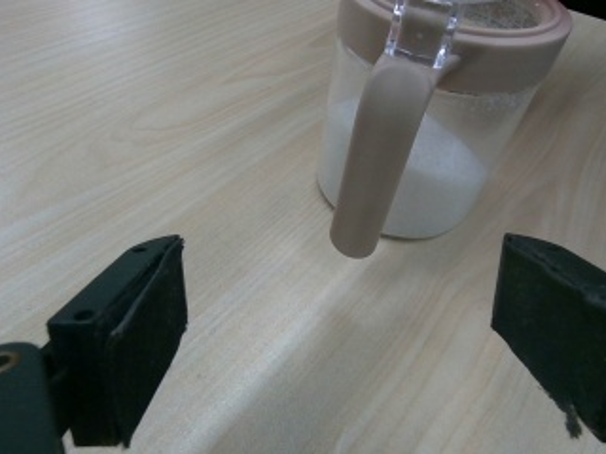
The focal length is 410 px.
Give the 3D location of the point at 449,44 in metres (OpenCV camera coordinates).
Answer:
(0.040, -0.050, 0.112)

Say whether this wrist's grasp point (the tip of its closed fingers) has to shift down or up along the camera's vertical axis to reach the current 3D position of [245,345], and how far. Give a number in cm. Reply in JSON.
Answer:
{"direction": "down", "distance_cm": 3.5}

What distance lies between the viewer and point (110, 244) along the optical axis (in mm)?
171

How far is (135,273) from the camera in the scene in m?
0.076

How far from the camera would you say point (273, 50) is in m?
0.302

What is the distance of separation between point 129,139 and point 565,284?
209mm

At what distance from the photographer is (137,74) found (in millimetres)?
262

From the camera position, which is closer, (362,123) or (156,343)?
(156,343)

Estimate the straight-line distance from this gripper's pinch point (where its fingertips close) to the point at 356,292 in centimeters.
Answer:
5.8

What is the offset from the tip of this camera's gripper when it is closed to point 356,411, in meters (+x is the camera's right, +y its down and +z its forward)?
(0.007, 0.053, 0.022)

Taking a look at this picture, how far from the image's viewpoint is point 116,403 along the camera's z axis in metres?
0.065

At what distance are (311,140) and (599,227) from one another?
0.512 feet

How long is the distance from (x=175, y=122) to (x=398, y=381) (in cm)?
17.8

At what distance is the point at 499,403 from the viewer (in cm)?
14.1

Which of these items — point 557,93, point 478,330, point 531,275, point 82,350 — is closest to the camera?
point 82,350

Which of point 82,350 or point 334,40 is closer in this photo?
point 82,350

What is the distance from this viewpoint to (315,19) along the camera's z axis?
0.348 metres

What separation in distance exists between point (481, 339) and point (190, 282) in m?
0.116

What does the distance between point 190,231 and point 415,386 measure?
0.110m

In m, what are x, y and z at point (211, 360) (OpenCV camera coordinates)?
(-0.032, 0.046, 0.143)

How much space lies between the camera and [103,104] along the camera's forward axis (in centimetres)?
23.7

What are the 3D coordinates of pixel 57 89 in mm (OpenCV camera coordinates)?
(-145, -81, 243)

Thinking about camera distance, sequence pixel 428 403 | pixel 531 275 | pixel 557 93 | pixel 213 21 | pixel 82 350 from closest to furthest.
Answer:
pixel 82 350 → pixel 531 275 → pixel 428 403 → pixel 557 93 → pixel 213 21

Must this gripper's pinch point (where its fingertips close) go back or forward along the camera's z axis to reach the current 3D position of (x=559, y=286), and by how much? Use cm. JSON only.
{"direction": "back", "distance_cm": 3.8}

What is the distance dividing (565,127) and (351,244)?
0.210 metres

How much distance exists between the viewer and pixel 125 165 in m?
0.204
